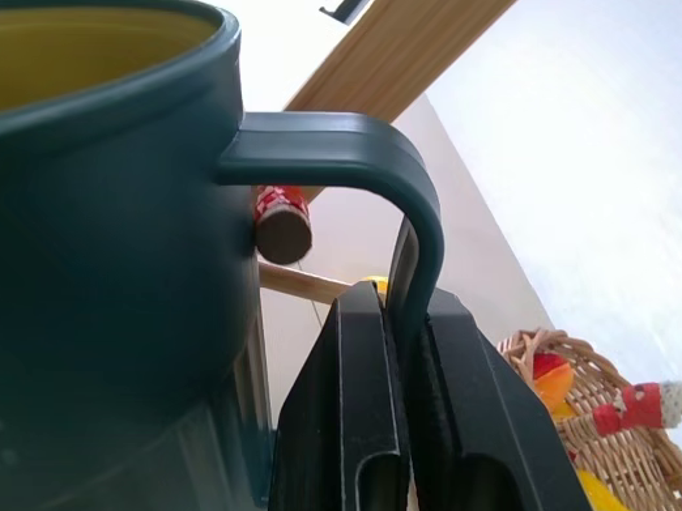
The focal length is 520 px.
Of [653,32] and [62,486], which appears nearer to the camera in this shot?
[62,486]

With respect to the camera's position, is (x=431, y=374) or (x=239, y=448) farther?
(x=239, y=448)

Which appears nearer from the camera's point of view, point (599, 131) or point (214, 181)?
point (214, 181)

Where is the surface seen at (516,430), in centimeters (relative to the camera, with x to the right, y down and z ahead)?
(2.1, 2.1, 6.2)

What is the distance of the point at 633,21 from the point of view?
0.555m

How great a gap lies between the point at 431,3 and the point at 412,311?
0.257 feet

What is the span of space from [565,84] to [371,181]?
0.669m

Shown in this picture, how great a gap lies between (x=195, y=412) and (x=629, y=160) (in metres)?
0.605

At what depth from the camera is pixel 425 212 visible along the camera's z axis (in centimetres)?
6.5

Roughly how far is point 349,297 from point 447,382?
25 millimetres

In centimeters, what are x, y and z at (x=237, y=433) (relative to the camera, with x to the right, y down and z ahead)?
(-1.9, 3.2, 9.1)

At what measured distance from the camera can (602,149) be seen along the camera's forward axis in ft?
1.969

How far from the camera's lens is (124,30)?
0.095 metres

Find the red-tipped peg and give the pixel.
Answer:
(280, 222)

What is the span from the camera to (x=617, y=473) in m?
0.287

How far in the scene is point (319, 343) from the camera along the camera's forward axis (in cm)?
7.8

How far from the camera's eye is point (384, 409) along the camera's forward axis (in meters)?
0.062

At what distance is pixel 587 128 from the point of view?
24.33 inches
